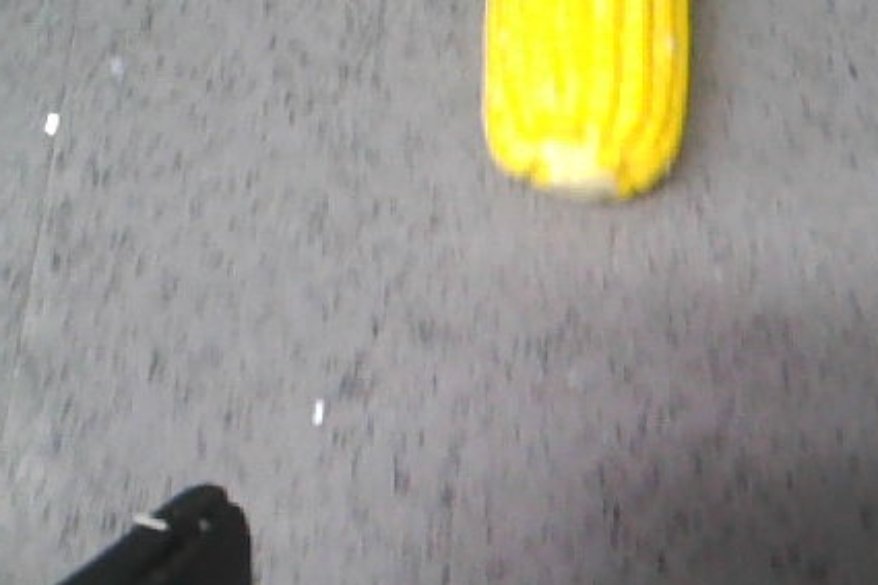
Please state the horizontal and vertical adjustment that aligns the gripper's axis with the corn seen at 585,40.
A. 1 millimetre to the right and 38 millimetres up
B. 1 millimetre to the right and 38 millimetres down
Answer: A.
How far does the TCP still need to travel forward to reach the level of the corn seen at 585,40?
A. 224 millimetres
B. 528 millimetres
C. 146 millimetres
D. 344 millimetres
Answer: C.
